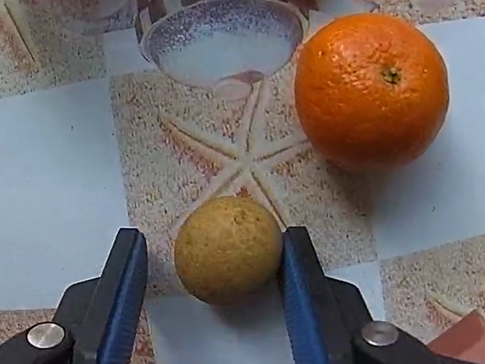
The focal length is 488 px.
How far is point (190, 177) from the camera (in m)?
0.131
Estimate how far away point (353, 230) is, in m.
0.127
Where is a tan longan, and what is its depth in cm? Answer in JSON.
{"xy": [228, 249], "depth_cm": 10.9}
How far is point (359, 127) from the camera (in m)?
0.101
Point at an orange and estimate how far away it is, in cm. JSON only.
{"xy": [370, 89], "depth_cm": 9.9}
